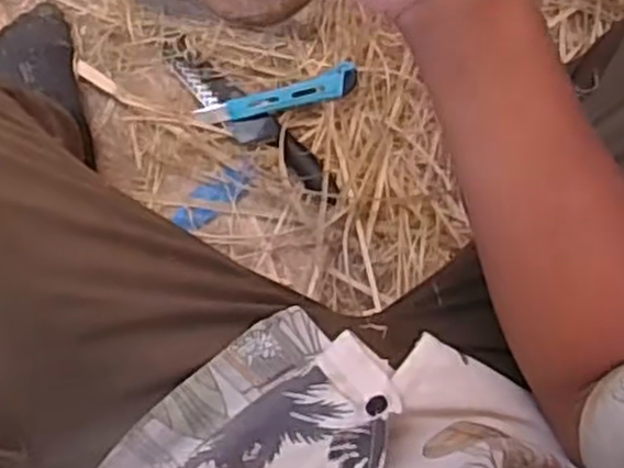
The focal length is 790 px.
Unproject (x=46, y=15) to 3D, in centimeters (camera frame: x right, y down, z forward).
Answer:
(-29.0, -24.0, 88.2)

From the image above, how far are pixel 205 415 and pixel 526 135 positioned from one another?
233 millimetres

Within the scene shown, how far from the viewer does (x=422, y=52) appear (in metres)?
0.335

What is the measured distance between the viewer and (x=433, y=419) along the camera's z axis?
1.266ft

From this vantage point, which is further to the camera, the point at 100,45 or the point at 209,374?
the point at 100,45

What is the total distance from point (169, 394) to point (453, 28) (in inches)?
9.77

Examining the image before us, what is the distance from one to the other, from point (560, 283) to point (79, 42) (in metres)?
0.679

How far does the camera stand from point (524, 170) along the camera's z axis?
1.078ft

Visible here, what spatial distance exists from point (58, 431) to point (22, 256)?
0.092 m

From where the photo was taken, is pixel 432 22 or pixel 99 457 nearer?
pixel 432 22

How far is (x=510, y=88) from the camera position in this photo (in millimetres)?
318

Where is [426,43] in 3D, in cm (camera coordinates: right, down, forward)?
(4.9, -8.1, 33.0)

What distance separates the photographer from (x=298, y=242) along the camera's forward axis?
32.41 inches

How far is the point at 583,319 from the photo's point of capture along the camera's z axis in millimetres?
361

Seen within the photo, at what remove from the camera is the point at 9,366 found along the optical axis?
41.4 centimetres

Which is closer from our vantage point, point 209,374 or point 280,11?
point 280,11

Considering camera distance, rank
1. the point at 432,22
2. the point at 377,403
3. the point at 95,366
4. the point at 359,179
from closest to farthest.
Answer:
the point at 432,22
the point at 377,403
the point at 95,366
the point at 359,179

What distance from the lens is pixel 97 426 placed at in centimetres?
42.5

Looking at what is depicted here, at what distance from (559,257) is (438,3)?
0.404 ft

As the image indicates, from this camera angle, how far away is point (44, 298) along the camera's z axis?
0.417 meters

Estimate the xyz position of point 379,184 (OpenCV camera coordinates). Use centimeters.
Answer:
(7.0, -5.2, 81.7)

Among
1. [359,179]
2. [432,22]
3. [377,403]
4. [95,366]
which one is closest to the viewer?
[432,22]

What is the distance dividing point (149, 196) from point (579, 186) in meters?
0.609
